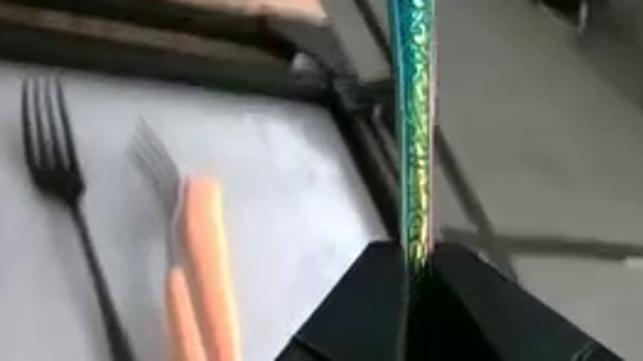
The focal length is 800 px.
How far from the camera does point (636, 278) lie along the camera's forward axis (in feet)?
7.399

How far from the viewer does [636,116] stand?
3080mm

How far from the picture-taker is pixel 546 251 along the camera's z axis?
215.8 cm

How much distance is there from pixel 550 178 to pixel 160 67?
84.00 inches

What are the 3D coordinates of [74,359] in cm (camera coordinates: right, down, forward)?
(-9.9, 7.2, 33.0)

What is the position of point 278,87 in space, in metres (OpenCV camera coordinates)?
(-0.027, -0.060, 0.516)

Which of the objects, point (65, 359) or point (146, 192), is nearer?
point (65, 359)

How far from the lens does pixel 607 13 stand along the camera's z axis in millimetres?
3743

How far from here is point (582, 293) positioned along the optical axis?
2.094 m

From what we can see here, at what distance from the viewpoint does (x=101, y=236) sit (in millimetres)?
380

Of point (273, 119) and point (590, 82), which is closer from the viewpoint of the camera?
point (273, 119)

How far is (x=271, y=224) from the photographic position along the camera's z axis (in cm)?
43.6

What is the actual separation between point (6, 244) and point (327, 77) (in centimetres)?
24.9

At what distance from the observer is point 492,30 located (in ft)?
10.027

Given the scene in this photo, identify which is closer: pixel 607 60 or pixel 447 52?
pixel 447 52

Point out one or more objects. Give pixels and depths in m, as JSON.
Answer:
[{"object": "dark-tined fork", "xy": [74, 217], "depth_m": 0.380}, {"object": "orange-handled fork", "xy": [202, 298], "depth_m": 0.365}]

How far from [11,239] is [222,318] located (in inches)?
3.87

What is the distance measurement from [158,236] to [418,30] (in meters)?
0.313
